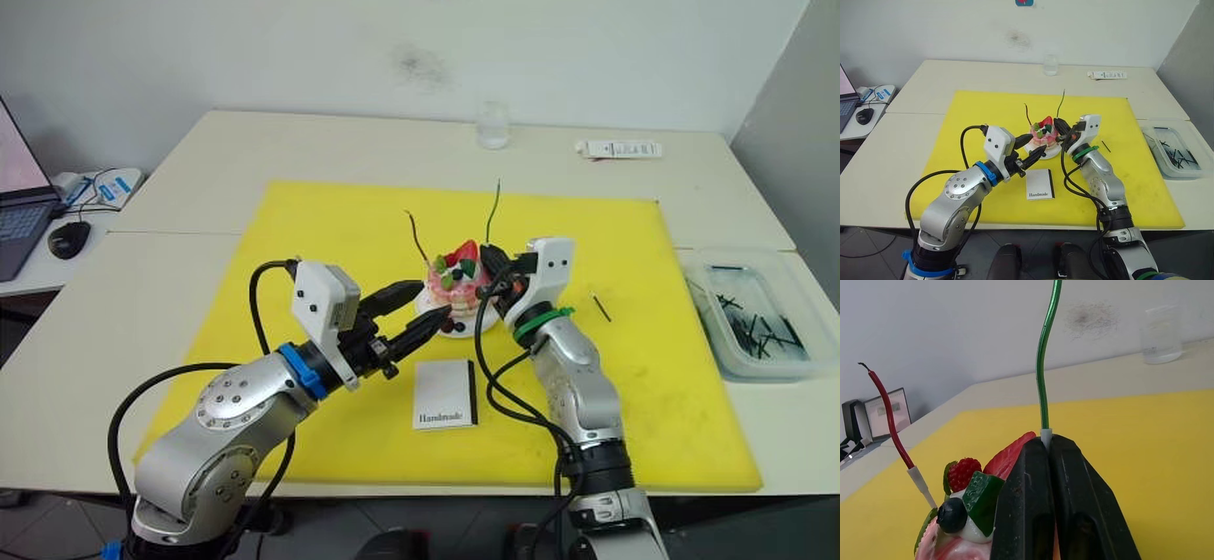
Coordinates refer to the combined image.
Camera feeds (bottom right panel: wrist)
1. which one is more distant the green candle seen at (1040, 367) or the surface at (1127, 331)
The surface at (1127, 331) sits farther back.
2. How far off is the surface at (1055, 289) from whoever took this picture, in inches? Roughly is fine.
Somewhere near 3 inches.
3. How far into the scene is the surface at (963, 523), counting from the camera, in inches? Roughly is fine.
The camera is 4 inches from the surface at (963, 523).
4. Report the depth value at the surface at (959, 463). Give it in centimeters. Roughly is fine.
Its depth is about 12 centimeters.
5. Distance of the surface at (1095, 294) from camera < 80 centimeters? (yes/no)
yes
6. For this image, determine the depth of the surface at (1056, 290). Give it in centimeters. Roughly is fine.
Close to 8 centimeters.
